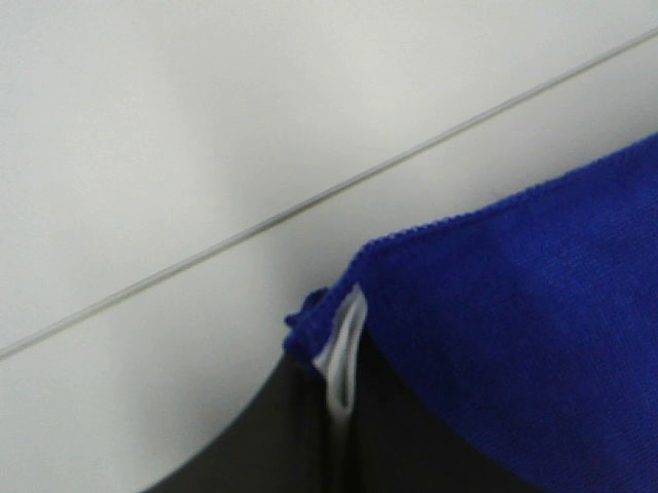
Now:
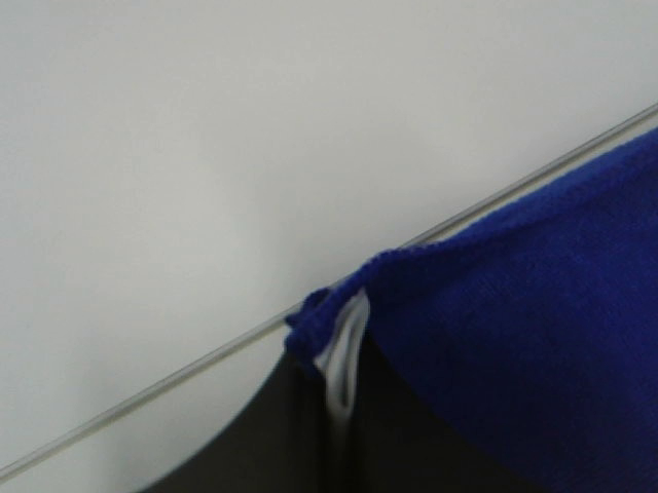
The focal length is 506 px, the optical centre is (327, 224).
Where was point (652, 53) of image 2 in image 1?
[528, 49]
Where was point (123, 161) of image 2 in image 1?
[74, 90]
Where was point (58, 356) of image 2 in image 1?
[24, 263]
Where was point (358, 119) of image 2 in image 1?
[292, 76]
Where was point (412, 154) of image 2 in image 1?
[335, 114]
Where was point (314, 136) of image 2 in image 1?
[253, 87]
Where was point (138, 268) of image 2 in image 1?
[94, 192]
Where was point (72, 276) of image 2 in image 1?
[32, 194]
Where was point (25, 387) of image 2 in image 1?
out of view
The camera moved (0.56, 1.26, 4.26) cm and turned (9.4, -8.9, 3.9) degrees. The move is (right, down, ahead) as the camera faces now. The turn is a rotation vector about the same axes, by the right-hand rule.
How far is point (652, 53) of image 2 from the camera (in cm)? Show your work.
Match in image 1: (528, 49)
Lens distortion: small
With the camera's turn undone = (528, 49) rotated by (-9.4, 8.9, -3.9) degrees = (603, 112)
Disparity in y = 112 - 53 = 59 px
Pixels from centre = 112 - 224 = -112 px
Depth = (focal length * move down - pixels from centre * move ahead) / disparity = (506 * 1.26 - (-112) * 4.26) / 59 = (637.56 - (-477.12)) / 59 = 1114.68 / 59 = 18.9 cm
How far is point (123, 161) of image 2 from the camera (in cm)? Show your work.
Match in image 1: (74, 90)
Lens distortion: small
With the camera's turn undone = (74, 90) rotated by (-9.4, 8.9, -3.9) degrees = (166, 195)
Disparity in x = 166 - 123 = 43 px
Pixels from centre = 166 - 327 = -161 px
Depth = (focal length * move right - pixels from centre * move ahead) / disparity = (506 * 0.56 - (-161) * 4.26) / 43 = (283.36 - (-685.86)) / 43 = 969.22 / 43 = 22.5 cm
